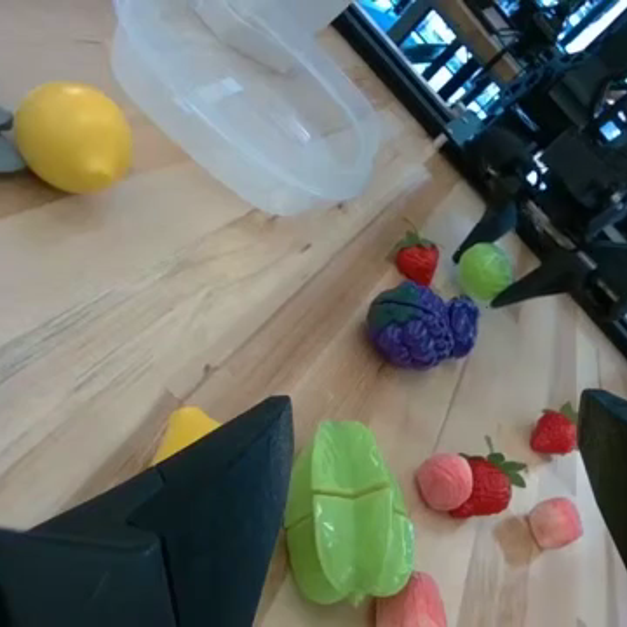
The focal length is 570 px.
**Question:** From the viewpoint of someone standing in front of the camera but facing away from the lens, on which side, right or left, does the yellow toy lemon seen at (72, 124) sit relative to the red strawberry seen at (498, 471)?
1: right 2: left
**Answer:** 2: left

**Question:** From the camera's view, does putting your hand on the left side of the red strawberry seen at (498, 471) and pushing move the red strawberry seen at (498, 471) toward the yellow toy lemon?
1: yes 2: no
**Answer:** 2: no

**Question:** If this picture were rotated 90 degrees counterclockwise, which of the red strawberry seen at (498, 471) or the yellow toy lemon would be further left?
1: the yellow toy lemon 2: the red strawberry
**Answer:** 1: the yellow toy lemon

